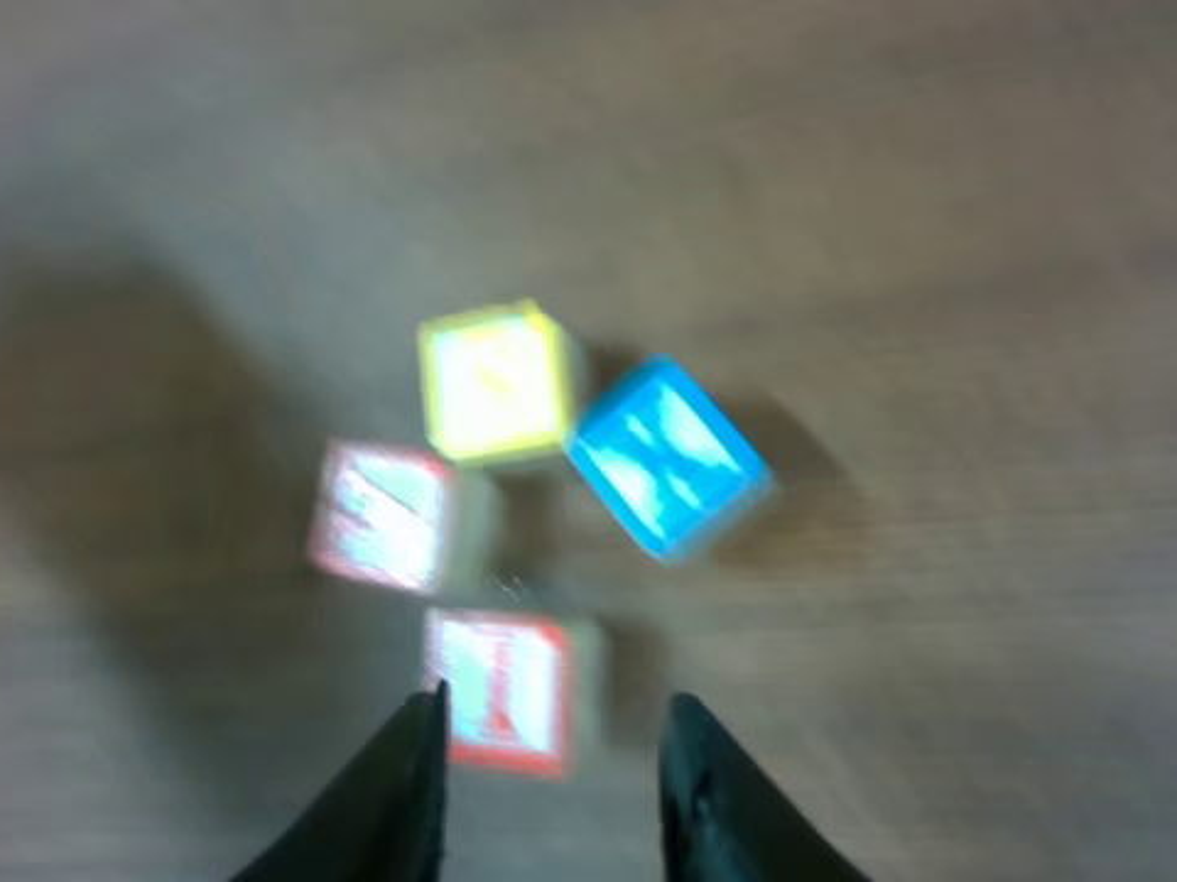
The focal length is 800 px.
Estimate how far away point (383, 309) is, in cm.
22.2
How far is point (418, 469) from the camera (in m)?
0.177
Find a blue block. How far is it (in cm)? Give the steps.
Location: (673, 469)
Opposite edges: (607, 392), (720, 525)
Size in pixels = sqrt((720 - 607)^2 + (525 - 392)^2) = 175 px
Physical size ≈ 3.6 cm
Depth = focal length * physical size / size in pixels = 800 * 3.6 / 175 = 16.5 cm
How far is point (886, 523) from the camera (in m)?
0.174
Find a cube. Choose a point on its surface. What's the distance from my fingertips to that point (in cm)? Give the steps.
Where the fingertips would meet: at (552, 730), depth ≈ 9.5 cm
Cube: at (498, 363), depth ≈ 17.5 cm
Forward = object depth - fingertip depth = 17.5 - 9.5 = 8.0 cm
Right of the fingertips ≈ -1.2 cm
Down from the fingertips ≈ -5.1 cm
Distance = sqrt(forward^2 + right^2 + down^2) = sqrt(8.0^2 + (-1.2)^2 + (-5.1)^2) = 9.6 cm
